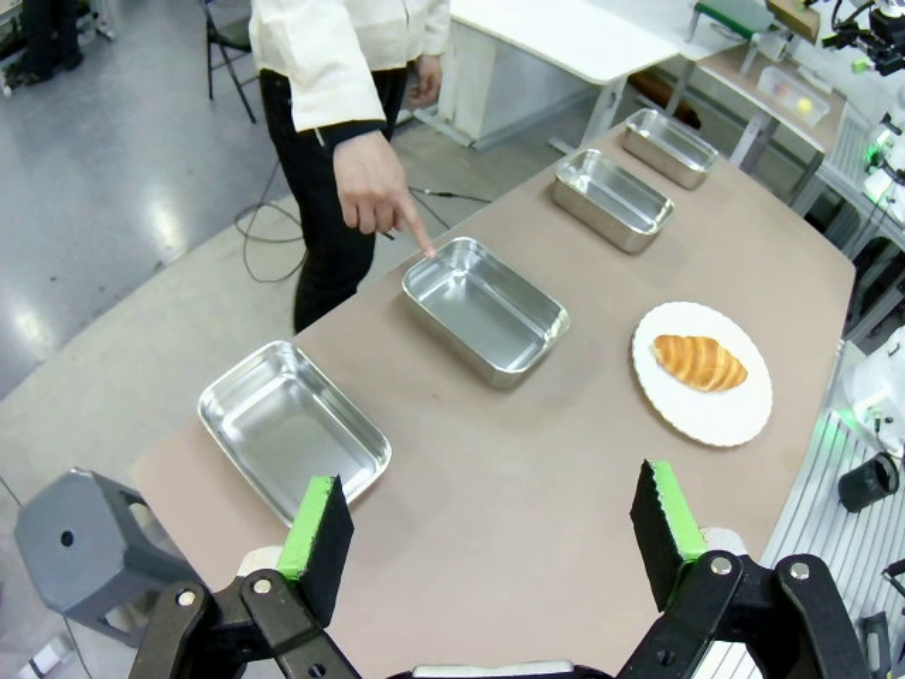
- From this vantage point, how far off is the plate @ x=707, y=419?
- about 59.4 cm
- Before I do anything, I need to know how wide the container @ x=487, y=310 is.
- about 18.3 cm
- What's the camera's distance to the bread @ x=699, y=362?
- about 60.7 cm
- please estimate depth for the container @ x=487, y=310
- about 64.2 cm
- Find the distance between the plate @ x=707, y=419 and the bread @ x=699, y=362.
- about 7.3 cm
